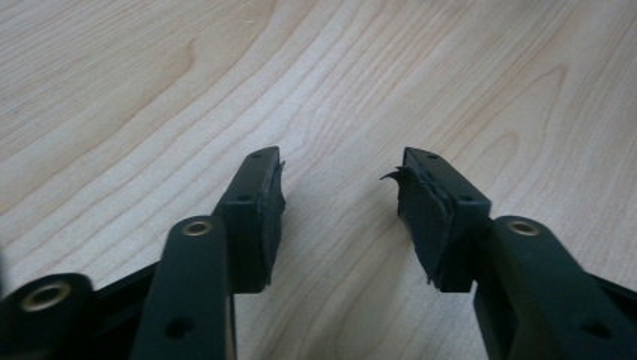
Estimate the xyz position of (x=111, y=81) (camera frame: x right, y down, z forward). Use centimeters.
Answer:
(-8.7, -4.2, 13.7)

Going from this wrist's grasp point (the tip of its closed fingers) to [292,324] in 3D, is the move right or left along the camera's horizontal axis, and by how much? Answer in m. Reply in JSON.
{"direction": "left", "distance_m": 0.018}

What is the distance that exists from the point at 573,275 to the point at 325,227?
0.222ft

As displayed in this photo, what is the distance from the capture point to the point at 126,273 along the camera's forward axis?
0.329 feet

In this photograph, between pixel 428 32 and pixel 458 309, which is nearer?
pixel 458 309

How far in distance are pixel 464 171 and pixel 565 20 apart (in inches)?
4.35

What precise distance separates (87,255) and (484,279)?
4.46 inches

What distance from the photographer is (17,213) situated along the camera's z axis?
0.356 feet

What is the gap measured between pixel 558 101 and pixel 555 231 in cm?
6.1

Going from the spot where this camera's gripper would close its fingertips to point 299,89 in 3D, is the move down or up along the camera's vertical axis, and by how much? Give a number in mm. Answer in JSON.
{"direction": "up", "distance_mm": 40}

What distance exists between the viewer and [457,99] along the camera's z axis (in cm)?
13.5

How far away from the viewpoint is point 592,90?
138mm

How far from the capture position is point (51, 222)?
0.352 ft

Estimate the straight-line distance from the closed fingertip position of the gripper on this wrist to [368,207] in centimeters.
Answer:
1.0

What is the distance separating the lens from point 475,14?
0.161m

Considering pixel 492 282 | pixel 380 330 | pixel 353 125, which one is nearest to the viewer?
pixel 492 282

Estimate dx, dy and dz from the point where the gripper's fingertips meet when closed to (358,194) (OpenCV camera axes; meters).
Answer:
(0.004, 0.003, 0.002)

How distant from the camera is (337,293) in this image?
98mm

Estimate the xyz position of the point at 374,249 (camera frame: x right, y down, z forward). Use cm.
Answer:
(1.8, 2.2, 10.5)

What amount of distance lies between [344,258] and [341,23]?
113 mm

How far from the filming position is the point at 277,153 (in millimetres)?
94

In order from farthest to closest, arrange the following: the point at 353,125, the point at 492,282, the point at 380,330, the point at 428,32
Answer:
the point at 428,32, the point at 353,125, the point at 380,330, the point at 492,282

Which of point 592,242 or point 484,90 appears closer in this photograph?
point 592,242

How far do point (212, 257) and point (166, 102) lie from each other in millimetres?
95

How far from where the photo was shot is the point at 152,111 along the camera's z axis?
13.0 centimetres

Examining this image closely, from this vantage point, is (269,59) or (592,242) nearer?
(592,242)

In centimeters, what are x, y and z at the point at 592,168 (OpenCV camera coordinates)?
(10.2, -0.4, 12.0)
